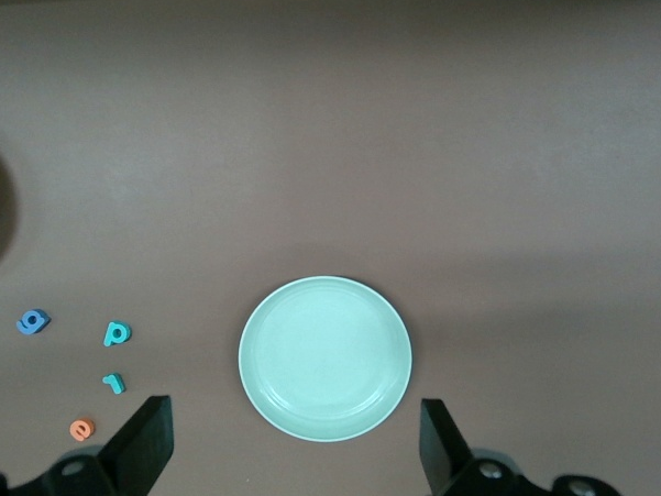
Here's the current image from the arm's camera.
Compute the depth of pixel (466, 6) in camera coordinates.
Answer:
Approximately 466 mm.
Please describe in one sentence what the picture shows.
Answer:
The picture shows a round, pale green plate and several small, colourful, letter-like pieces on a plain greyish-brown surface, with two dark gripper fingers at the bottom edge.
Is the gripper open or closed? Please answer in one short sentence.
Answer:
The gripper is open.
If you stretched a string from pixel (564, 30) straight to pixel (160, 286), how long would it be?
Answer:
It comes to 542 mm.
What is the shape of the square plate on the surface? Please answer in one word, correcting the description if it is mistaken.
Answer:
Round
What's the length of the vector from pixel (58, 243) to the green plate at pixel (326, 359)?
Answer:
I'd say 347 mm.
